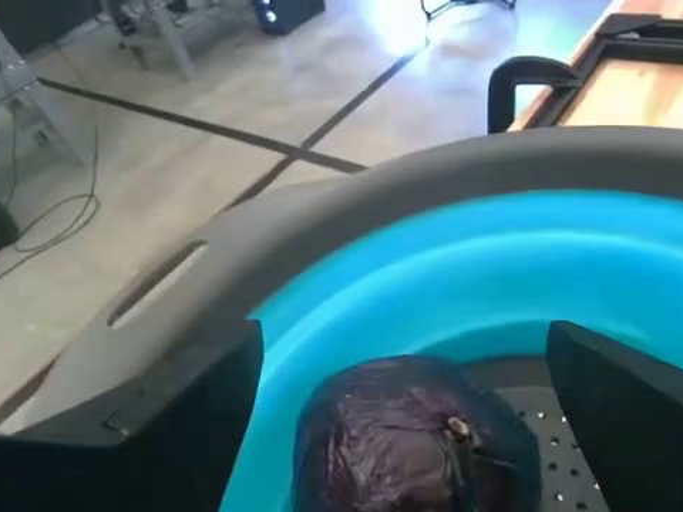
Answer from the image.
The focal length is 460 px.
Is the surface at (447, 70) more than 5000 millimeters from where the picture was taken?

no

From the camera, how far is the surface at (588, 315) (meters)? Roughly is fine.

0.13 meters

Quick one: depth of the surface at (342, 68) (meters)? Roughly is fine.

2.79 meters

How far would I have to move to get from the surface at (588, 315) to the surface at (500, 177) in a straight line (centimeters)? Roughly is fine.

5 centimeters

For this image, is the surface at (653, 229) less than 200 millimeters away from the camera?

yes

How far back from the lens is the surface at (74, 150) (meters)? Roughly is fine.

2.72 meters

